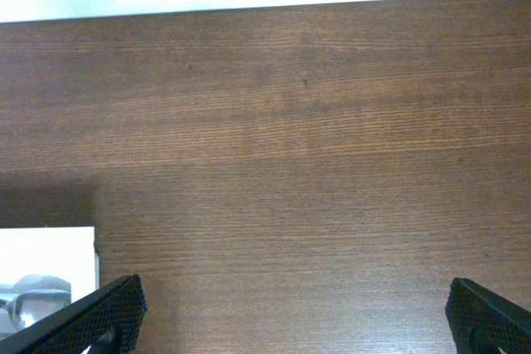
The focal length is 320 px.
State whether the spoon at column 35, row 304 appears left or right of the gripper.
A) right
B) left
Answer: B
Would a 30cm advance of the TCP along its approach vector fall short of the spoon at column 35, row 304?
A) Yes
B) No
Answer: B
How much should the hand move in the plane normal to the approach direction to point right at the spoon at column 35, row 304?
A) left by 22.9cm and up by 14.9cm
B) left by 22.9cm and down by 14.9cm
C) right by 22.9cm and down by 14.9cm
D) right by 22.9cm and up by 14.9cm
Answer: B
